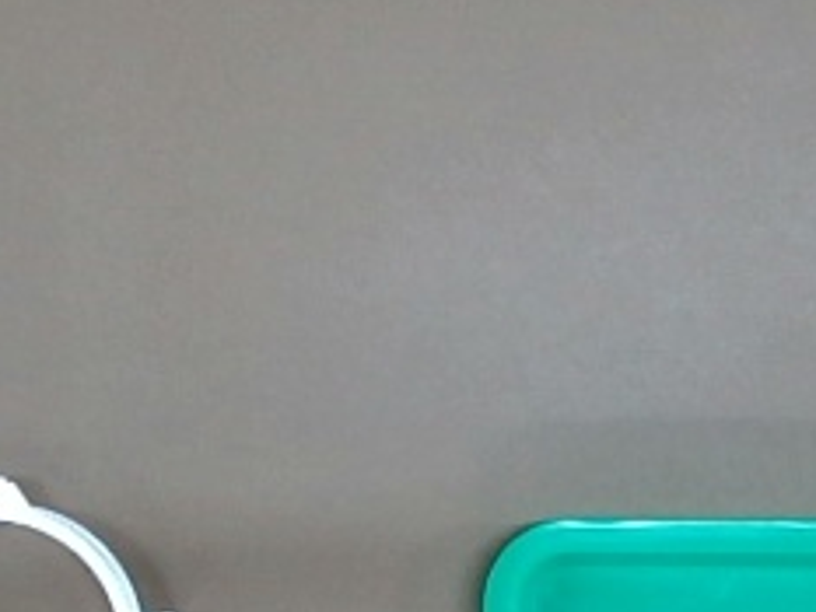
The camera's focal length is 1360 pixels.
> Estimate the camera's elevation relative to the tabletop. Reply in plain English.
The camera is at 598 mm.
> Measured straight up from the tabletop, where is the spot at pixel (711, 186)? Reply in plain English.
It's 0 mm up.
